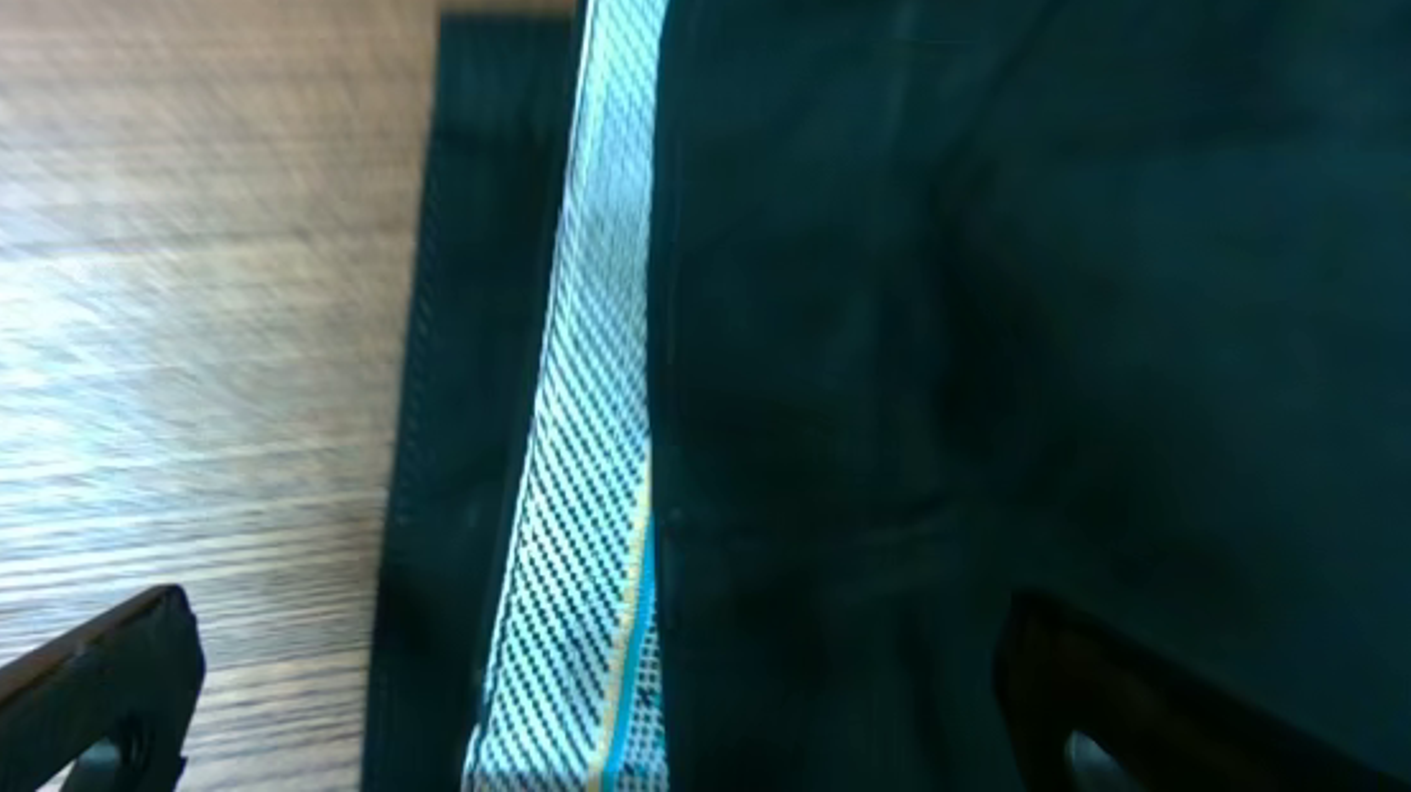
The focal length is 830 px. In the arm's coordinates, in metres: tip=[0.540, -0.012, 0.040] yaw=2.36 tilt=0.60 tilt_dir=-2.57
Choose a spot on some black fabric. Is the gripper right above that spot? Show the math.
Black fabric: at (497, 141)
Going straight down, the gripper lands at: (558, 564)
Gap right in the picture ≈ -0.013 m
Gap up in the picture ≈ 0.076 m
Picture right, in the arm's axes = (cos(yaw), sin(yaw)) = (cos(2.36), sin(2.36)) = (-0.710, 0.704)
Picture up, in the arm's axes = (-sin(yaw), cos(yaw)) = (-0.704, -0.710)
Move = gap right * picture right + gap up * picture up = -0.013 * (-0.710, 0.704) + 0.076 * (-0.704, -0.710) = (-0.044, -0.063) m
New position = tip + move = (0.540, -0.012) + (-0.044, -0.063) = (0.496, -0.075) m
Length of the move = sqrt((-0.044)^2 + (-0.063)^2) = 0.077 m
Lined up (within 0.02 m)? 0.077 >= 0.02, so no
